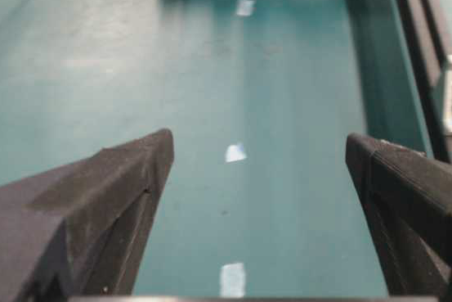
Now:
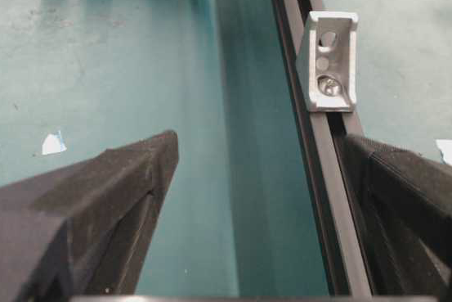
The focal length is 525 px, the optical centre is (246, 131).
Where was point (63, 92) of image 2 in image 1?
[236, 109]
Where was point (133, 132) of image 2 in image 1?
[293, 144]
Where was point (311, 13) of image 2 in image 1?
[450, 57]
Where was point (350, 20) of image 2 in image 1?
out of view
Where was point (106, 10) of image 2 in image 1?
[262, 39]
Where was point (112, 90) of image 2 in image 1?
[273, 108]
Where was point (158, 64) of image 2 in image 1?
[308, 86]
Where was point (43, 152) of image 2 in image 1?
[227, 158]
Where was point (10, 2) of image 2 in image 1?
[186, 33]
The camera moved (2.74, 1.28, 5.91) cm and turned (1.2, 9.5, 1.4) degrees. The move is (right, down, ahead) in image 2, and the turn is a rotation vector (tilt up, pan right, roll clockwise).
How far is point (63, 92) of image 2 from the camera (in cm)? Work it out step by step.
In image 1: (236, 109)
Lens distortion: small
Corrected for the turn = (236, 109) rotated by (-1.2, -9.5, -1.4) degrees = (147, 121)
Parallax in x = 147 - 63 = 84 px
Pixels from centre = 147 - 246 = -99 px
Depth = (focal length · move right - pixels from centre · move ahead) / parallax = (525 · 2.74 - (-99) · 5.91) / 84 = (1438.5 - (-585.09)) / 84 = 2023.59 / 84 = 24.1 cm
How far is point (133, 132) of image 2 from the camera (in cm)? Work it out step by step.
In image 1: (293, 144)
Lens distortion: small
Corrected for the turn = (293, 144) rotated by (-1.2, -9.5, -1.4) degrees = (206, 155)
Parallax in x = 206 - 133 = 73 px
Pixels from centre = 206 - 246 = -40 px
Depth = (focal length · move right - pixels from centre · move ahead) / parallax = (525 · 2.74 - (-40) · 5.91) / 73 = (1438.5 - (-236.4)) / 73 = 1674.9 / 73 = 22.9 cm
